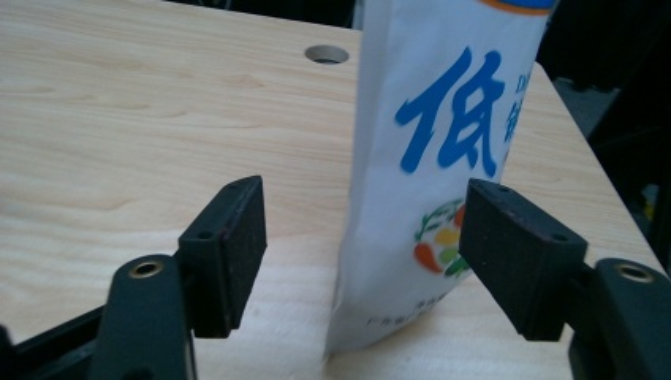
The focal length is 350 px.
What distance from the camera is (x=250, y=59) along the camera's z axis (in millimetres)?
358

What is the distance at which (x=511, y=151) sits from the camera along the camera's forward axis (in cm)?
28.4

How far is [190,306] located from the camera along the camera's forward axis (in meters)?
0.068

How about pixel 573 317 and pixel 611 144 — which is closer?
pixel 573 317

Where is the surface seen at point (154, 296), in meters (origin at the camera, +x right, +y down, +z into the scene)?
(-0.032, 0.019, 0.061)

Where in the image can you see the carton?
(443, 159)

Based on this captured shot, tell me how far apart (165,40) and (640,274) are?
0.430m

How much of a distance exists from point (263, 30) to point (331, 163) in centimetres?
25.0

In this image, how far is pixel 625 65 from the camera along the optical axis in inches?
64.72

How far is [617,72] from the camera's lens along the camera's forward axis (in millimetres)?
1673

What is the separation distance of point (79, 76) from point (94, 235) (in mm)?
194

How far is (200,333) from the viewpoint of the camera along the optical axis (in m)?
0.076

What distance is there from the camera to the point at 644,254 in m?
0.217

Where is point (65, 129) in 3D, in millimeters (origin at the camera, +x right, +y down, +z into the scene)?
(-200, -45, 254)

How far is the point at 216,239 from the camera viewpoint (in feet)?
0.228

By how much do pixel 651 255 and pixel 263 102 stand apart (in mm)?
301

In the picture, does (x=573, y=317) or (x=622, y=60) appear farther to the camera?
(x=622, y=60)
